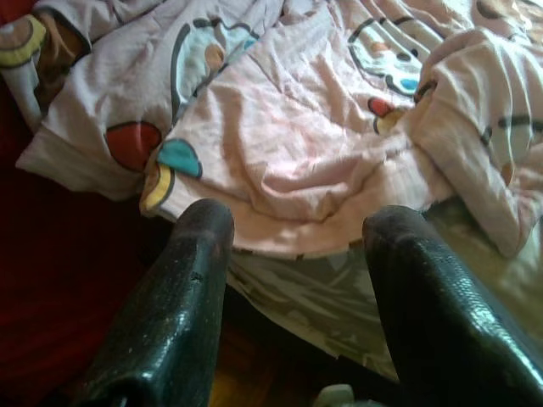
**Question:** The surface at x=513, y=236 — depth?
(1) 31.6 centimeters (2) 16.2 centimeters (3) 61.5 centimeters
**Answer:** 1

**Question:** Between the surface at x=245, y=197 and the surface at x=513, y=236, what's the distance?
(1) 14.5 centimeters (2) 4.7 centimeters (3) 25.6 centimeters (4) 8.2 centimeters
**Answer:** 3

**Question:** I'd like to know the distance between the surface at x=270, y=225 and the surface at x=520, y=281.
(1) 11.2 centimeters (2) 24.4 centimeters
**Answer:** 2

